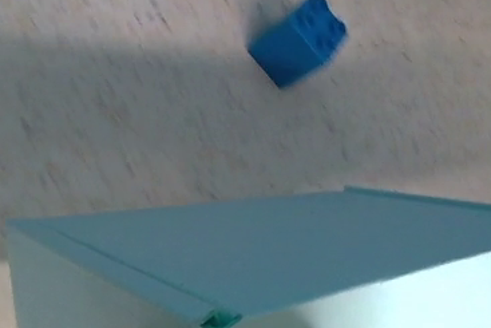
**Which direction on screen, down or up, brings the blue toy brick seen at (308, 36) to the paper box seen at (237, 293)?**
down

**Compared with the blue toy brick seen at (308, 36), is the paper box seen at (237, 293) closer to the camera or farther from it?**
closer

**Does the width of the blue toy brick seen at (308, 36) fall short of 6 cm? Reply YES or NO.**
YES

